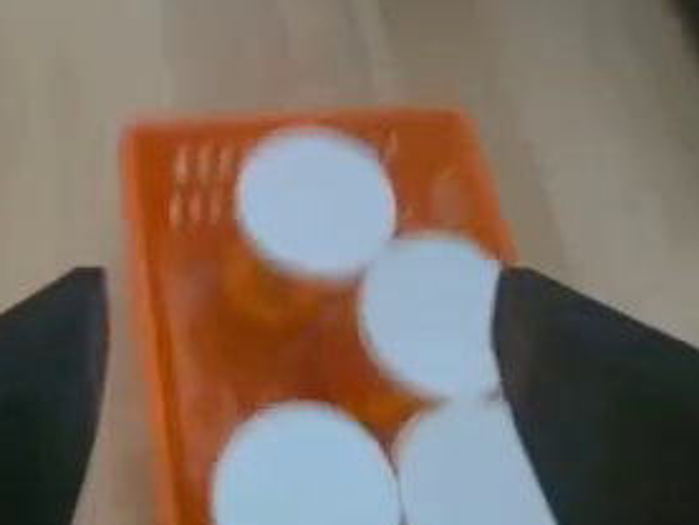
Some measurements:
Farther one, the spot at column 647, row 142 or the spot at column 36, row 349? spot at column 647, row 142
the depth at the spot at column 147, row 97? [mm] 296
Check whether the distance from the camera to the spot at column 175, row 29 exceeds 150 millimeters. True or false? True.
Can you estimate how far the spot at column 175, row 29 is from the spot at column 329, row 480? [mm] 192
